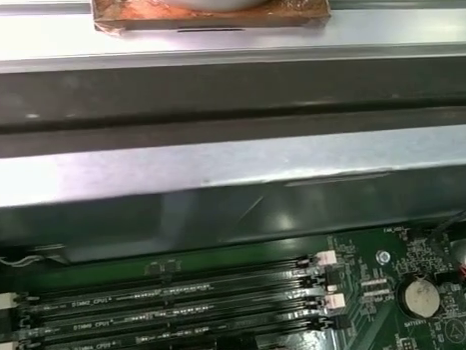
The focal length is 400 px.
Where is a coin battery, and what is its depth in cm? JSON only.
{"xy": [417, 298], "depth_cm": 20.6}
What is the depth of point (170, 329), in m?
0.19
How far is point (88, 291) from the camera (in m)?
0.19
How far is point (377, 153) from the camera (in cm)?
6.0
